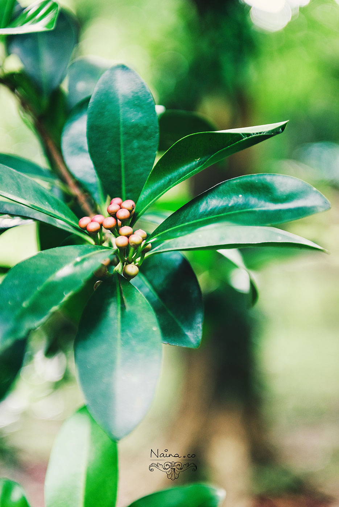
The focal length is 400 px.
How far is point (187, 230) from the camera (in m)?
0.222
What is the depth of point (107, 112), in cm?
23.6
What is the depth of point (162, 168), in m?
0.228
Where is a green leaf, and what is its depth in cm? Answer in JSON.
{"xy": [245, 204], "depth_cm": 22.0}
